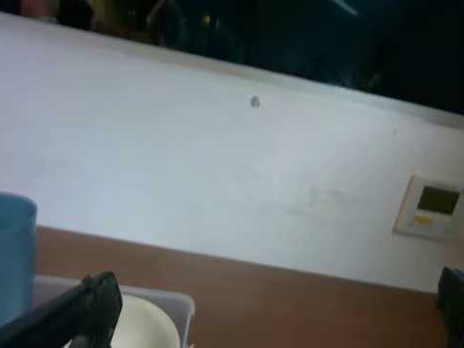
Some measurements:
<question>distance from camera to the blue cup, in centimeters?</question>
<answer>31.8 cm</answer>
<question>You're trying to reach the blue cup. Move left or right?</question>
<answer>Left</answer>
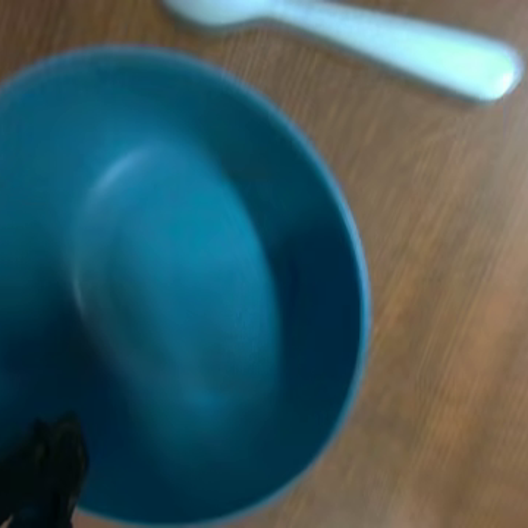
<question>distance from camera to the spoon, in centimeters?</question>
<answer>18.5 cm</answer>
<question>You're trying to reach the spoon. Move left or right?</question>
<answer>Right</answer>
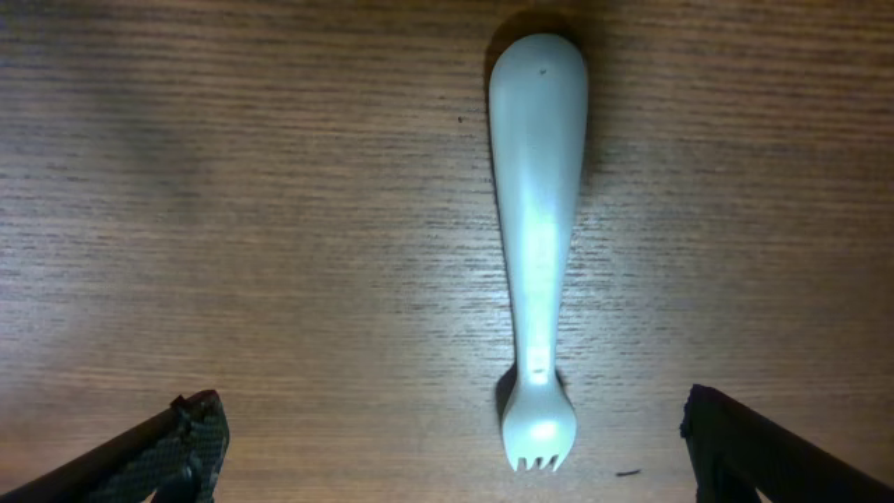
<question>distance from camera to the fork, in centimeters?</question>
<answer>9.5 cm</answer>
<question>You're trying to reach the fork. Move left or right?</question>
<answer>Right</answer>
